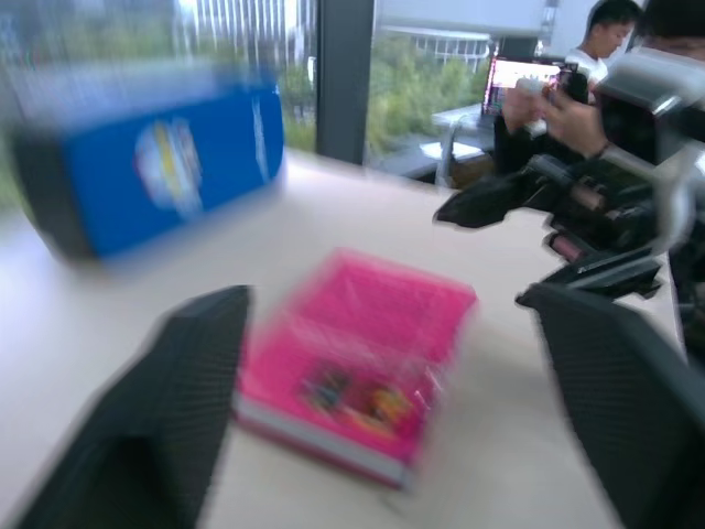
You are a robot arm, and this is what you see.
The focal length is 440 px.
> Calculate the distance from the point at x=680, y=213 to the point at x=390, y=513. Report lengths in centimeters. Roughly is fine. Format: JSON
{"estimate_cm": 24}
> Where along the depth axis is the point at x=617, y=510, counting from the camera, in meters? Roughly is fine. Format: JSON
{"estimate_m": 0.07}
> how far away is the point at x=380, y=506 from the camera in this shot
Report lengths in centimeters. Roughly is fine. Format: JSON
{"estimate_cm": 26}
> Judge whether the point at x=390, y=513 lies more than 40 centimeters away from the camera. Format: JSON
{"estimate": false}
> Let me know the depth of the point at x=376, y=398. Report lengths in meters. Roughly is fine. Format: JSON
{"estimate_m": 0.30}
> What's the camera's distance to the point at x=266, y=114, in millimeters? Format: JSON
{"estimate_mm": 612}
